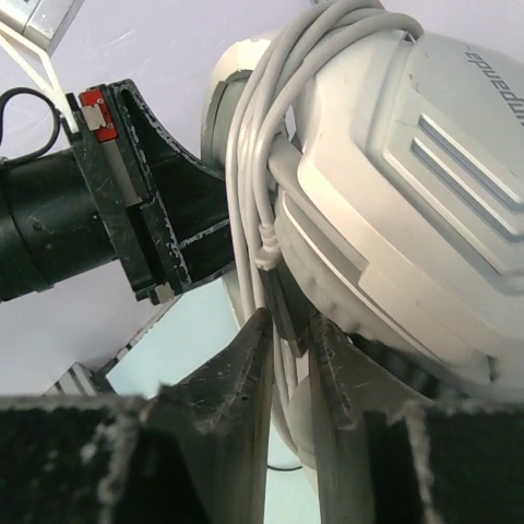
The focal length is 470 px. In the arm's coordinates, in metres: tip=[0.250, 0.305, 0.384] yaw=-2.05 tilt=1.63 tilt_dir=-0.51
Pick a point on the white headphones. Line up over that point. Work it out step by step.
White headphones: at (481, 186)
Spot straight below the gripper: (289, 319)
Gap right in the picture ≈ 0.062 m
Gap up in the picture ≈ -0.011 m, ignoring height (the point only appears above the landing spot because of the viewpoint)
Picture right, in the arm's axes = (cos(yaw), sin(yaw)) = (cos(-2.05), sin(-2.05)) = (-0.461, -0.887)
Picture up, in the arm's axes = (-sin(yaw), cos(yaw)) = (0.887, -0.461)
Move = gap right × picture right + gap up × picture up = 0.062 × (-0.461, -0.887) + (-0.011) × (0.887, -0.461) = (-0.038, -0.050) m
New position = tip + move = (0.250, 0.305) + (-0.038, -0.050) = (0.212, 0.255) m
Length of the move = √((-0.038)² + (-0.050)²) = 0.063 m
Lined up already (within 0.02 m)? 0.063 ≥ 0.02, so no
